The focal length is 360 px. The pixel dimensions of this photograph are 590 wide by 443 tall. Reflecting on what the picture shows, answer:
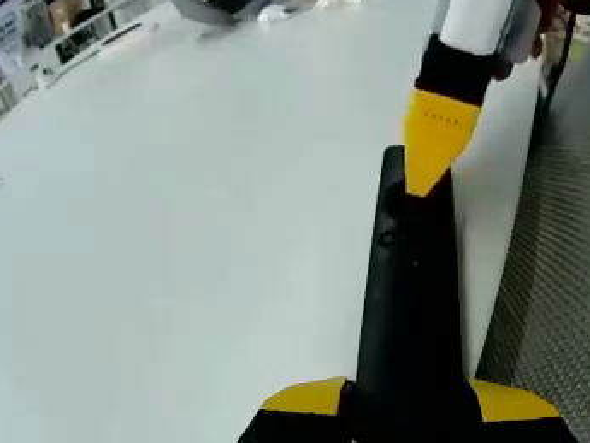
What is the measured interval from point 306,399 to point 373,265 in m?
0.067

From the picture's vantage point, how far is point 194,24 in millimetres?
594

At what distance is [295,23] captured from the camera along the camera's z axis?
438 mm

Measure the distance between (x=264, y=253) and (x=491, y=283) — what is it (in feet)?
0.358

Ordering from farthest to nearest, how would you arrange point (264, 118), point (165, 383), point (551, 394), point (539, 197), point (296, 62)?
point (296, 62) > point (264, 118) > point (539, 197) > point (165, 383) > point (551, 394)

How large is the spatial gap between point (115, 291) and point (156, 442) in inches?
3.65

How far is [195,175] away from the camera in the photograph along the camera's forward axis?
24.5 cm

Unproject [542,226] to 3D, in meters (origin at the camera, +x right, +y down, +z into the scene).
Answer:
(0.128, 0.004, 0.157)

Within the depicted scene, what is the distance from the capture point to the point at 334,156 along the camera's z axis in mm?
219

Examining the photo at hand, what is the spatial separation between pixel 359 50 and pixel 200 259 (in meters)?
0.256

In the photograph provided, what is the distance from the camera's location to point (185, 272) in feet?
0.621

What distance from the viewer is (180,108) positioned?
1.087 ft

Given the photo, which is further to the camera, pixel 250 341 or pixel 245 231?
pixel 245 231

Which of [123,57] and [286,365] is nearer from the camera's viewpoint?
[286,365]

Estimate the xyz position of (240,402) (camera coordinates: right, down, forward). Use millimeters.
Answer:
(-27, 72, 135)

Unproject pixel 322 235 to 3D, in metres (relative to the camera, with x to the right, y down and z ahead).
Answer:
(0.014, 0.007, 0.180)

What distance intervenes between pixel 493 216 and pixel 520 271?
33 millimetres

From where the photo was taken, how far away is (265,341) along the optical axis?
150 millimetres

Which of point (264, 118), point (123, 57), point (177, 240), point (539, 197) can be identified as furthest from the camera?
point (123, 57)

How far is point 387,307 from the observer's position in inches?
4.87

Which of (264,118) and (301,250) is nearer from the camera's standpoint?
(301,250)

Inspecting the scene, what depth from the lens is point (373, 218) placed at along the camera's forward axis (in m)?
0.165

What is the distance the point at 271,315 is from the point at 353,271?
4.2cm
